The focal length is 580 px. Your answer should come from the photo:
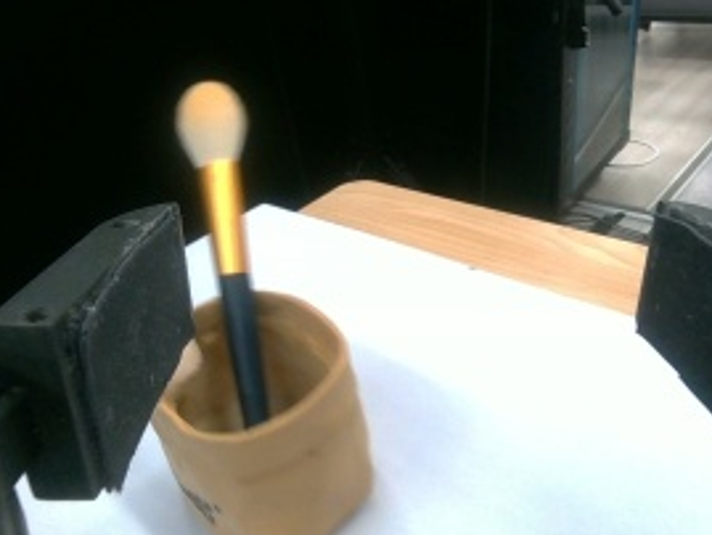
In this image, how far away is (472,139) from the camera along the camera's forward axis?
1349 mm

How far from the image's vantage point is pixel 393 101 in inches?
51.92

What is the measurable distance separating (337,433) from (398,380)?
0.324 feet

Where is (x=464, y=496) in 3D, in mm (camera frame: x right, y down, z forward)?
(43, 90, 228)

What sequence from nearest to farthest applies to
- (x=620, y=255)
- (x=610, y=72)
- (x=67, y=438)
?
(x=67, y=438) < (x=620, y=255) < (x=610, y=72)

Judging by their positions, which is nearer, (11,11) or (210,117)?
(210,117)

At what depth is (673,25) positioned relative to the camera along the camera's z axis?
3.444 m

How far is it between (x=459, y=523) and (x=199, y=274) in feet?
0.842

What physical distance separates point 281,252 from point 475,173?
1090 mm

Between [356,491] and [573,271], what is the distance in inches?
8.67

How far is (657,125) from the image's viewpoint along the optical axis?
2222 millimetres

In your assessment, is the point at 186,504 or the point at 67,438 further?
the point at 186,504

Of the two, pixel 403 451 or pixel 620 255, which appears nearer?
pixel 403 451

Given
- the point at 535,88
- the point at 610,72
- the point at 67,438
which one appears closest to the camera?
the point at 67,438

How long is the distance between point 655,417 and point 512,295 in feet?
0.342

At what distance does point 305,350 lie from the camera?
221 millimetres

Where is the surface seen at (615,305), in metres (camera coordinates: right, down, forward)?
(0.153, 0.023, 0.334)

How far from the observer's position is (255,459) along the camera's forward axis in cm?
17.7

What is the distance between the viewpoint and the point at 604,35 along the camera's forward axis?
1501mm

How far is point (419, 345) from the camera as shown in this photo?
30.6 centimetres

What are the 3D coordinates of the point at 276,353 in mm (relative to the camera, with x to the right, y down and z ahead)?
(-31, 34, 231)

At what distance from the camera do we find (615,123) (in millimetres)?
1829

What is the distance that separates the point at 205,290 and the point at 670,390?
0.279m
